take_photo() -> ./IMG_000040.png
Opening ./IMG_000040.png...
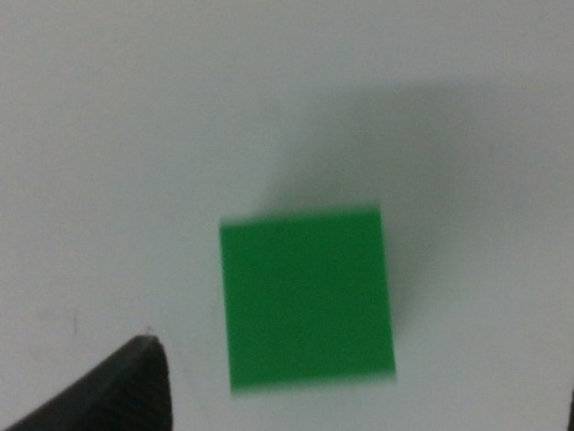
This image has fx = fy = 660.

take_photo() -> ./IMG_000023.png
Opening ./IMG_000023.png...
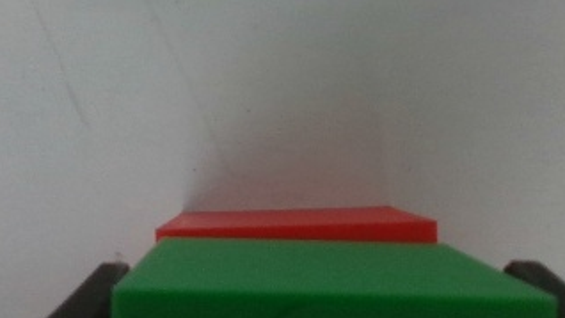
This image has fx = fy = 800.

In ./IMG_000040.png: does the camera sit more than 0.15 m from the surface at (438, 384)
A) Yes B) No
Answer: A
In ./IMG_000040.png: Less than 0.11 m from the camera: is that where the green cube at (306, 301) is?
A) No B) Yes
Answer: A
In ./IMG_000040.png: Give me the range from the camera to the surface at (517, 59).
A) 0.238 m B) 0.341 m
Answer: A
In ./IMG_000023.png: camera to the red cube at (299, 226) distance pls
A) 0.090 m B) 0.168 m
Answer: B
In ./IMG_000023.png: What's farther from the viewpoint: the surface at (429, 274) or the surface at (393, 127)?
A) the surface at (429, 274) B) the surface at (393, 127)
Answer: B
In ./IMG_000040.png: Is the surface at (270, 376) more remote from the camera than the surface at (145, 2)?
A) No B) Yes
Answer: A
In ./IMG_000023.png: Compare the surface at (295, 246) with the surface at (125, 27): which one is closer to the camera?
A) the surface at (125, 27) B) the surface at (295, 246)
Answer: B
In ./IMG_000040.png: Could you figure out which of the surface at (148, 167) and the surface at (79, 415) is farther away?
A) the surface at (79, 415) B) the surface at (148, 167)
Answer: B
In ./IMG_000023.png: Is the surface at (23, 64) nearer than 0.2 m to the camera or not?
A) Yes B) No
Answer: A
